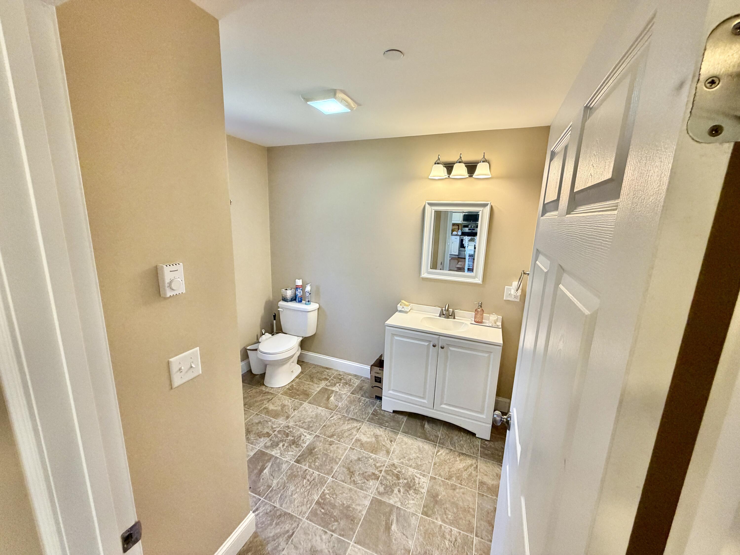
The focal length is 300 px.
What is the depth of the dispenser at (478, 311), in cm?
258.4
